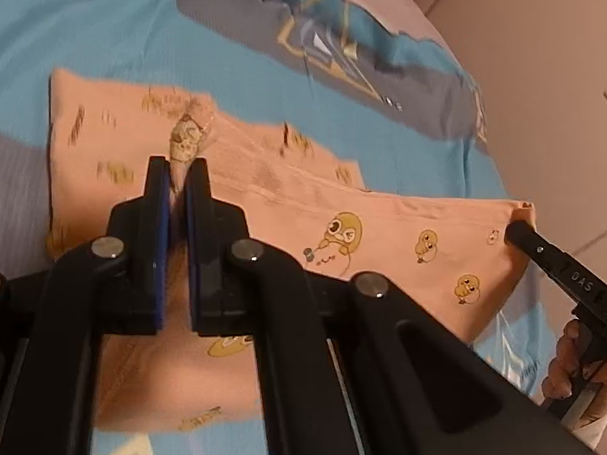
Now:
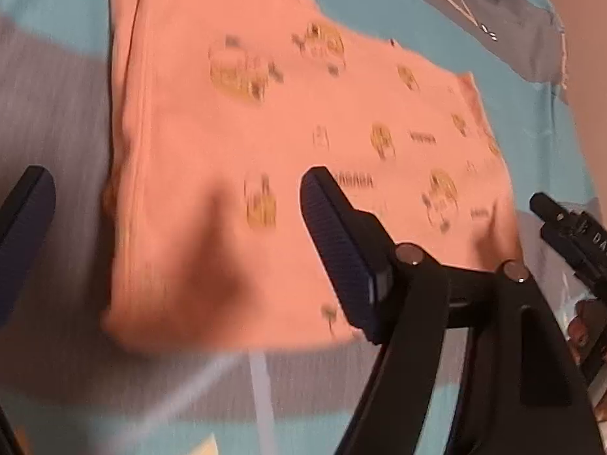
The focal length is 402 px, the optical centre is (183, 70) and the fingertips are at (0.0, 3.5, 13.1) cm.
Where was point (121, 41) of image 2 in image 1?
[57, 133]
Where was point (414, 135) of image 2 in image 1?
[301, 198]
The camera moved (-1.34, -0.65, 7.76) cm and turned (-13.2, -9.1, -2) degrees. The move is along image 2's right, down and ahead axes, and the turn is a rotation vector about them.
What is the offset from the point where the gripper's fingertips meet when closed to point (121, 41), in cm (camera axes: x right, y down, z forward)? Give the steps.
In image 1: (57, 133)
Lens distortion: small
Without the rotation = (57, 133) rotated by (13.2, 9.1, 2) degrees = (125, 36)
Disparity in y = 36 - 41 = -5 px, too small to triangulate
Estimated depth ≈ 21.1 cm
Right of the camera = (x - centre x) × depth / focal length = (121 - 183) × 21.1 / 402 = -3.3 cm
Down from the camera = (y - centre y) × depth / focal length = (41 - 70) × 21.1 / 402 = -1.5 cm
From the fingertips = (right, down, depth) - fingertips = (-3.3, -1.5, 21.1) - (0.0, 3.5, 13.1) = (-3.3, -5.0, 8.0) cm
Between the fingers? no
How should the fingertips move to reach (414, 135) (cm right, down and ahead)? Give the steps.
In image 1: (301, 198)
Lens distortion: too large to triangulate
Estimated depth ≈ 26.9 cm
Right of the camera ≈ 17.7 cm
Down from the camera ≈ 5.0 cm
From the fingertips = (right, down, depth) - fingertips = (17.7, 5.0, 26.9) - (0.0, 3.5, 13.1) = (17.7, 1.5, 13.8) cm
Between the fingers? no
